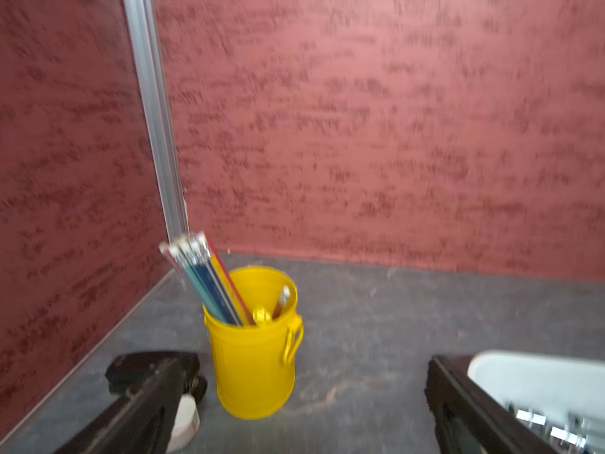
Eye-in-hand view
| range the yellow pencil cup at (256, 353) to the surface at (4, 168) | 31.9cm |
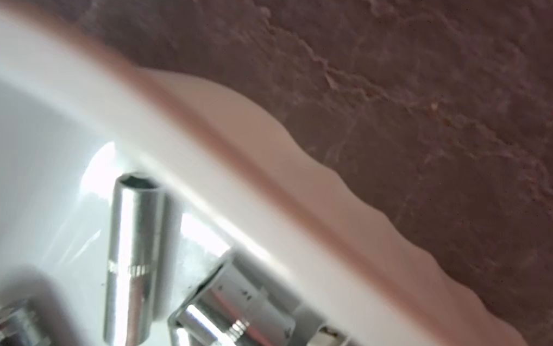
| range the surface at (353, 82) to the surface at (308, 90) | 1.2cm |
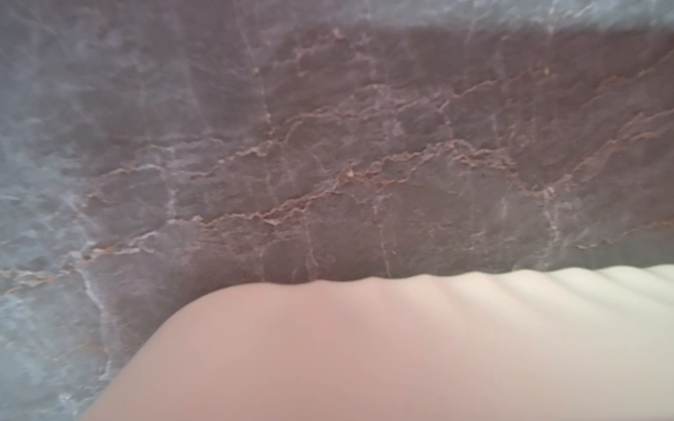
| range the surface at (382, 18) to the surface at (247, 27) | 3.5cm |
